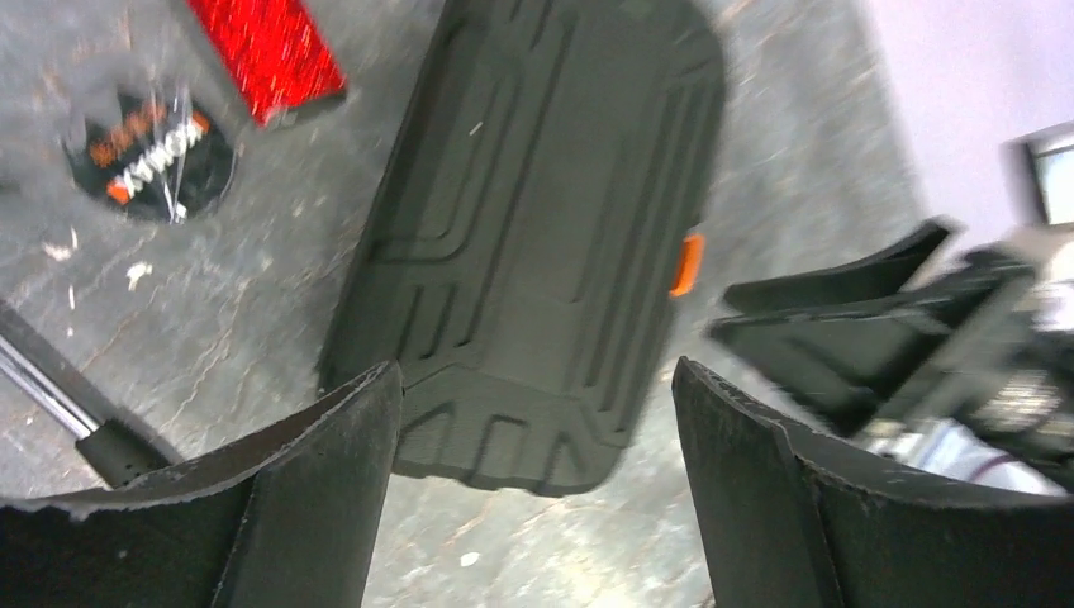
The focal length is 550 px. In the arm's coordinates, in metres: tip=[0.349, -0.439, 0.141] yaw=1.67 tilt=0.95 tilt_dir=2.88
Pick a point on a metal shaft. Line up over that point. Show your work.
Metal shaft: pixel (28, 376)
Where the gripper would land: (458, 351)
Offset right in the image ≈ -0.146 m
Offset up in the image ≈ -0.009 m
Image right, in the arm's axes = (cos(yaw), sin(yaw)) = (cos(1.67), sin(1.67)) = (-0.099, 0.995)
Image up, in the arm's axes = (-sin(yaw), cos(yaw)) = (-0.995, -0.099)
Move = offset right · image right + offset up · image up = -0.146 · (-0.099, 0.995) + (-0.009) · (-0.995, -0.099) = (0.023, -0.144) m
New position = tip + move = (0.349, -0.439) + (0.023, -0.144) = (0.372, -0.583) m
Distance to move = √(0.023² + (-0.144)²) = 0.146 m
Lined up before moving (within 0.02 m)? 0.146 ≥ 0.02, so no
